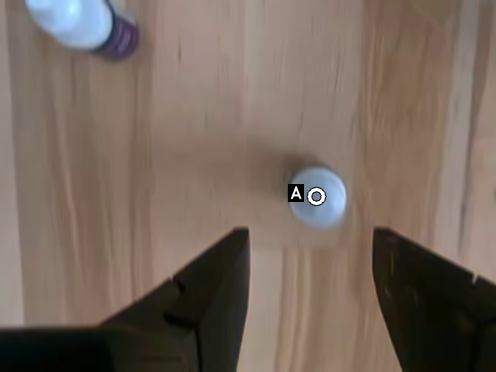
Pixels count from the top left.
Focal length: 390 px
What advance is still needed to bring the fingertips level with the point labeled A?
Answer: ~1.0 centimeters
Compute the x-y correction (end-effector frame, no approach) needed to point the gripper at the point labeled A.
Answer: right 0.1 centimeters, up 1.0 centimeters
